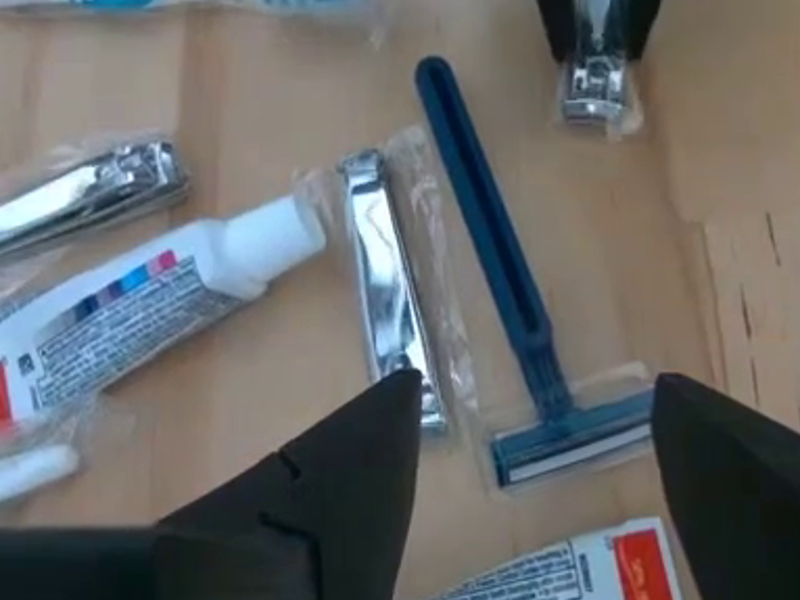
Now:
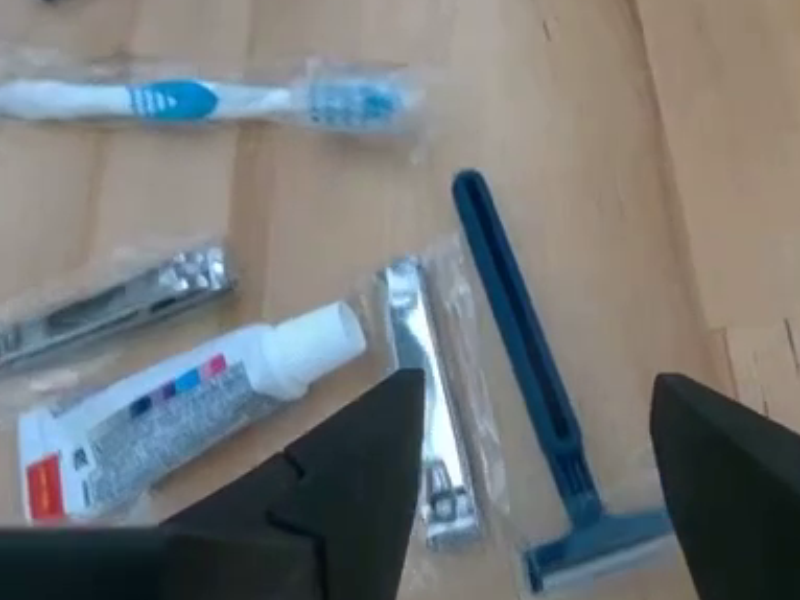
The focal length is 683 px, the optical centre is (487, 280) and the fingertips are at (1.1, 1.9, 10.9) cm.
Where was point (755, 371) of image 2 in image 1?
[733, 267]
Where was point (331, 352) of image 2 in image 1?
[290, 250]
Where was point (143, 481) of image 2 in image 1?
[93, 385]
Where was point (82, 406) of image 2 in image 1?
[25, 310]
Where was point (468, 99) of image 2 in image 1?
out of view
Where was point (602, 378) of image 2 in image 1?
[573, 273]
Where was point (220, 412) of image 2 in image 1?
[171, 310]
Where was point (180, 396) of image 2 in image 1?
[128, 295]
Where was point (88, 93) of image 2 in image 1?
out of view
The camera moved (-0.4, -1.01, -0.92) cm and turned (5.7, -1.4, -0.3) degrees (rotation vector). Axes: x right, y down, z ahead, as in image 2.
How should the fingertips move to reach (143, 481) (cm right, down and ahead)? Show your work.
In image 1: (93, 385)
Lens distortion: small
With the camera's turn undone = (93, 385) rotated by (-5.7, 1.4, 0.3) degrees = (107, 452)
Disparity in x = 107 - 143 = -36 px
Pixels from centre = 107 - 487 = -380 px
Depth = (focal length * move right - pixels from centre * move ahead) / disparity = (683 * (-0.4) - (-380) * (-0.92)) / (-36) = (-273.2 - 349.6) / (-36) = -622.8 / (-36) = 17.3 cm
Right of the camera = (x - centre x) * depth / focal length = (143 - 487) * 17.3 / 683 = -8.7 cm
Down from the camera = (y - centre y) * depth / focal length = (481 - 280) * 17.3 / 683 = 5.1 cm
Offset = (right, down, depth) - fingertips = (-8.7, 5.1, 17.3) - (1.1, 1.9, 10.9) = (-9.8, 3.2, 6.4) cm
Would the fingertips close on that exact spot? no
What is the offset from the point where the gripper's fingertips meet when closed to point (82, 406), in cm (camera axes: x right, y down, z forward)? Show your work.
In image 1: (25, 310)
Lens distortion: small
With the camera's turn undone = (25, 310) rotated by (-5.7, 1.4, 0.3) degrees = (45, 375)
Disparity in x = 45 - 82 = -37 px
Pixels from centre = 45 - 487 = -442 px
Depth = (focal length * move right - pixels from centre * move ahead) / disparity = (683 * (-0.4) - (-442) * (-0.92)) / (-37) = (-273.2 - 406.64) / (-37) = -679.84 / (-37) = 18.4 cm
Right of the camera = (x - centre x) * depth / focal length = (82 - 487) * 18.4 / 683 = -10.9 cm
Down from the camera = (y - centre y) * depth / focal length = (406 - 280) * 18.4 / 683 = 3.4 cm
Offset = (right, down, depth) - fingertips = (-10.9, 3.4, 18.4) - (1.1, 1.9, 10.9) = (-12.0, 1.5, 7.5) cm
Would the fingertips close on that exact spot? no
